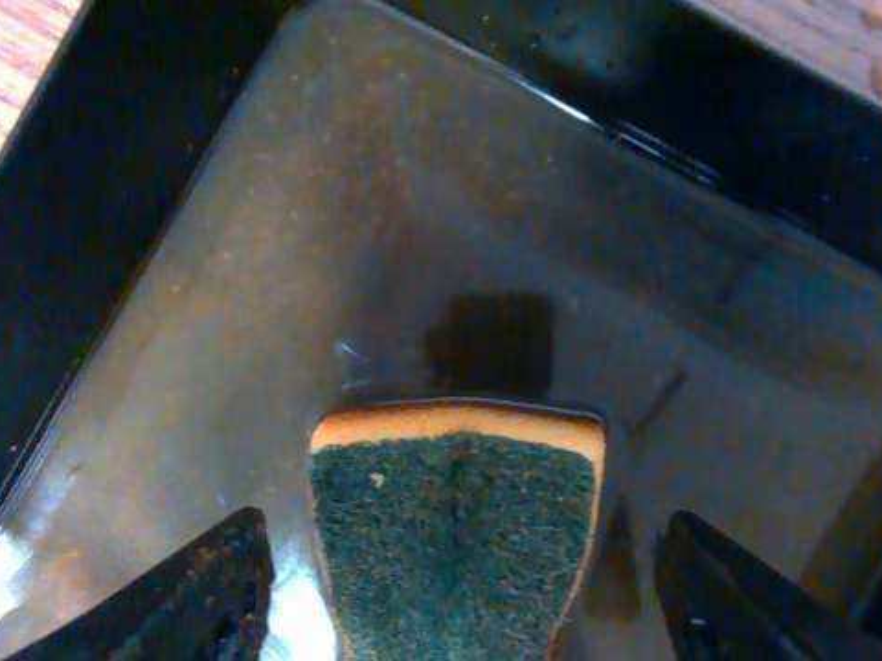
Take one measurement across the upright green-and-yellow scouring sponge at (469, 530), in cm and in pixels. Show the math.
Actual size ≈ 4.8 cm
Edge pixels: (315, 530), (596, 530)
Apparent size = 596 - 315 = 281 px
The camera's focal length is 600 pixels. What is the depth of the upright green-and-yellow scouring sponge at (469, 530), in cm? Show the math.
Depth = focal length · actual size / apparent size = 600 · 4.8 / 281 = 10.2 cm
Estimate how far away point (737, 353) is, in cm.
12.9
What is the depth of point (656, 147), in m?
0.13
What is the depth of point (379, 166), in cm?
13.2
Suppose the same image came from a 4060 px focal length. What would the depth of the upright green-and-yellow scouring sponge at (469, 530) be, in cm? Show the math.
Depth = focal length · actual size / apparent size = 4060 · 4.8 / 281 = 69.4 cm
